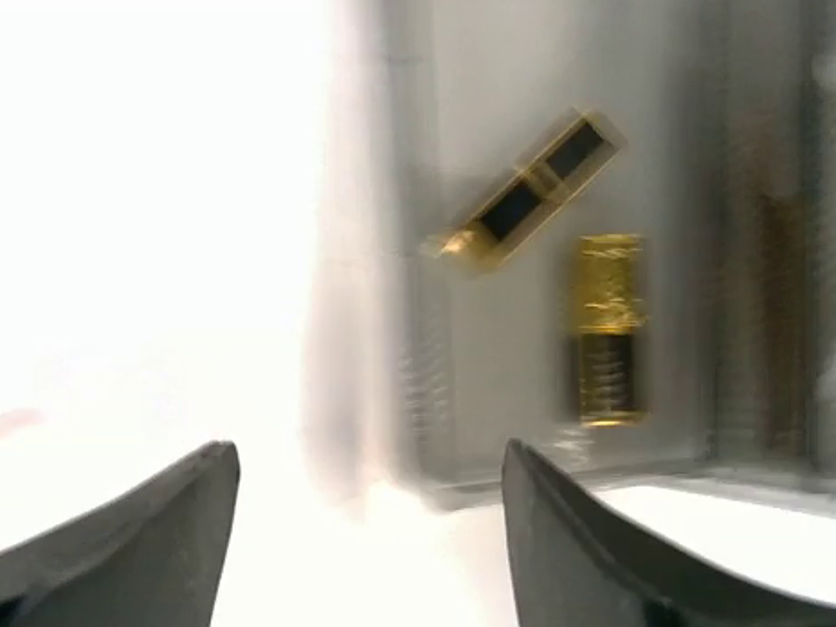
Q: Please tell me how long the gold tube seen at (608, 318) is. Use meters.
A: ~0.085 metres
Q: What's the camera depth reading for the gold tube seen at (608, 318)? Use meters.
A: ~0.315 metres
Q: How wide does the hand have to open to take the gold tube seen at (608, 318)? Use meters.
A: ~0.030 metres
